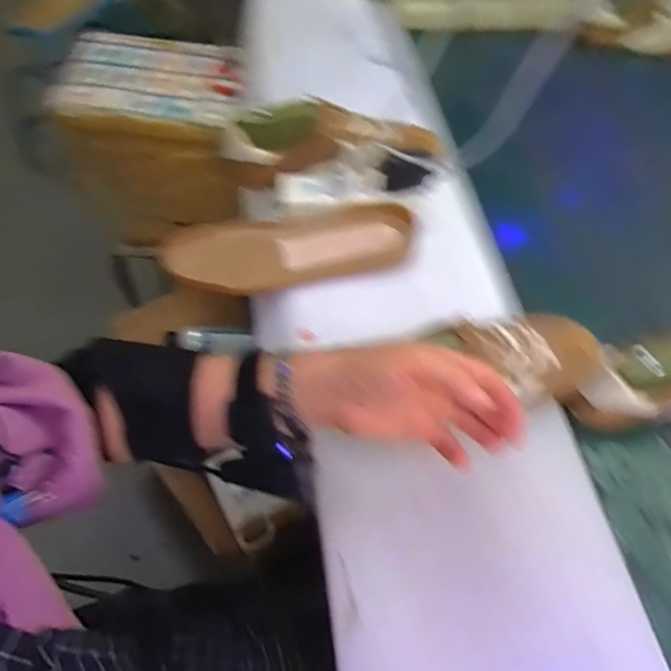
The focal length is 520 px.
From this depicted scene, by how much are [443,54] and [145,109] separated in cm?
55.6

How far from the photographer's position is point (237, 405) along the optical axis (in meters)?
0.371

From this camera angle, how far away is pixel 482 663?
419 mm

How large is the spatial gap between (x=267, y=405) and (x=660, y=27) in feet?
3.687

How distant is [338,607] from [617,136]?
1.105m

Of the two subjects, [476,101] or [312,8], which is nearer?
[312,8]

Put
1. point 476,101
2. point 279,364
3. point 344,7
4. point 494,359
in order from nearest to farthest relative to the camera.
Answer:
point 279,364
point 494,359
point 344,7
point 476,101

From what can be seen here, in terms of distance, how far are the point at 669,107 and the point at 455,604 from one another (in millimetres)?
1084

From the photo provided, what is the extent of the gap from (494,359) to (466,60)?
793mm

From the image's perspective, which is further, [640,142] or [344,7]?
[640,142]

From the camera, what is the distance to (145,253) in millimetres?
1185

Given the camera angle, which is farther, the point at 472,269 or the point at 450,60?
the point at 450,60

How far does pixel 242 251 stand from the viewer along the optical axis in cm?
56.9

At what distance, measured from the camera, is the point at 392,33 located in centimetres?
91.0

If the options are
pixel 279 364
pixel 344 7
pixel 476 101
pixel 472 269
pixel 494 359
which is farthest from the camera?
pixel 476 101

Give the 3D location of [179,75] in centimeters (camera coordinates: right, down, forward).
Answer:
(-28.8, -48.2, 97.0)

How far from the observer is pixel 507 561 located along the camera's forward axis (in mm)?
446

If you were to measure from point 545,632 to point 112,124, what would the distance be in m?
0.975

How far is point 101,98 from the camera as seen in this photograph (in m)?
0.903

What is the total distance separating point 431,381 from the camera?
32.9cm

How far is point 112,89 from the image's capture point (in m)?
0.913

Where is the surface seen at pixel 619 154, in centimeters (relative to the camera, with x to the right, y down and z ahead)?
(60.5, -38.7, 111.6)

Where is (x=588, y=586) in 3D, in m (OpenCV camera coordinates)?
(0.204, 0.202, 0.422)
